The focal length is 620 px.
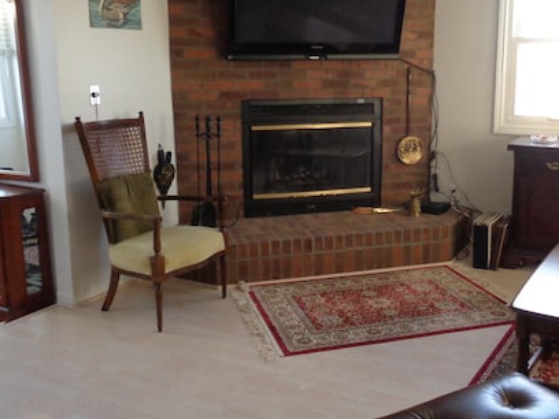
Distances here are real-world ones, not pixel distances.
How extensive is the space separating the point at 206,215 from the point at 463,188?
195 cm

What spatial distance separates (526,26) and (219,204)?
2464mm

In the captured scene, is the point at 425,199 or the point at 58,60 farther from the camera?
the point at 425,199

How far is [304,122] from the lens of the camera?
14.1 feet

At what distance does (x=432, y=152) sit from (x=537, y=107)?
2.66 ft

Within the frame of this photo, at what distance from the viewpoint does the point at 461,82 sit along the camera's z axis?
14.5 feet

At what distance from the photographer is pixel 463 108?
4444 mm

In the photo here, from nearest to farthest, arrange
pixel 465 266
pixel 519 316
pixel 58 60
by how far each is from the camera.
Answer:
1. pixel 519 316
2. pixel 58 60
3. pixel 465 266

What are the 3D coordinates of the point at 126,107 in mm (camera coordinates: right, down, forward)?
(-916, -617, 3753)

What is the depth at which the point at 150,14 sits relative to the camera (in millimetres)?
3831

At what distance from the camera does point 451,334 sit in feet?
10.1

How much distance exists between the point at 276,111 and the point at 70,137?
142 centimetres

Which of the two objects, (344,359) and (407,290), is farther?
(407,290)

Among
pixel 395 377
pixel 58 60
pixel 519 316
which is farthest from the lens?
pixel 58 60

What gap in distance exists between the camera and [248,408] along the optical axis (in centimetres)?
250

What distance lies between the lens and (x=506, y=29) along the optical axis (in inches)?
165

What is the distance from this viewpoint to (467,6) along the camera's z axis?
4276mm

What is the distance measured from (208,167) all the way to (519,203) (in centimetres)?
206

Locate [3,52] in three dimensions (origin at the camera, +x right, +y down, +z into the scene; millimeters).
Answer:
(-1546, -884, 3527)

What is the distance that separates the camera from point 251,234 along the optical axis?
3.98 meters

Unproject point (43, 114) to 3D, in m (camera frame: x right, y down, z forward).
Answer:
(-1.29, -0.52, 3.45)

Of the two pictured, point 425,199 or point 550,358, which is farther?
point 425,199

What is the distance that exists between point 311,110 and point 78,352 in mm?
2220
